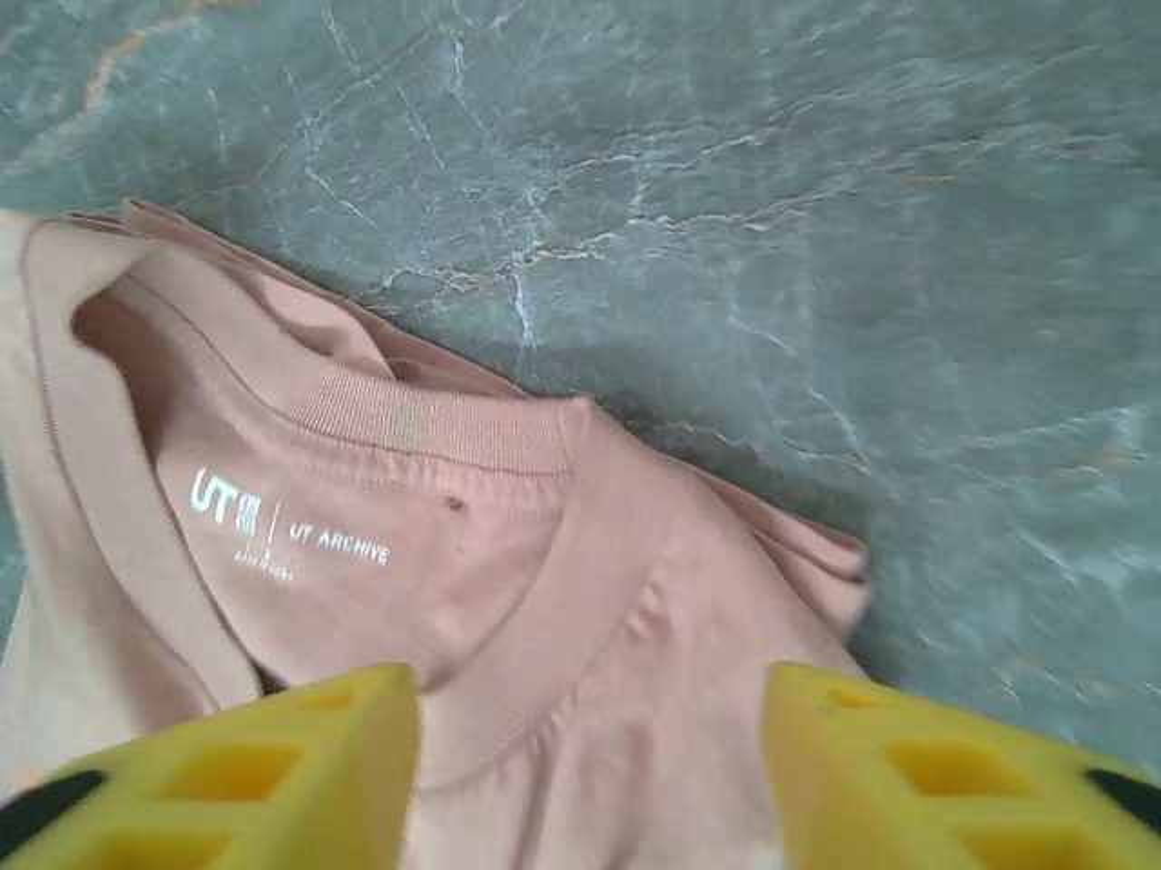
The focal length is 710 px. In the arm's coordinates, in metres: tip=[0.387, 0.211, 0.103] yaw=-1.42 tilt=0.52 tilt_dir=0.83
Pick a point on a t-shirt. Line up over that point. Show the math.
T-shirt: at (251, 508)
Spot straight below the gripper: (696, 565)
Error right in the image ≈ -0.109 m
Error up in the image ≈ 0.010 m
Image right, in the arm's axes = (cos(yaw), sin(yaw)) = (cos(-1.42), sin(-1.42)) = (0.150, -0.989)
Image up, in the arm's axes = (-sin(yaw), cos(yaw)) = (0.989, 0.150)
Move = error right * image right + error up * image up = -0.109 * (0.150, -0.989) + 0.010 * (0.989, 0.150) = (-0.006, 0.109) m
Target = tip + move = (0.387, 0.211) + (-0.006, 0.109) = (0.381, 0.320) m
Length of the move = sqrt((-0.006)^2 + 0.109^2) = 0.109 m
Lined up before the move (within 0.02 m)? 0.109 >= 0.02, so no
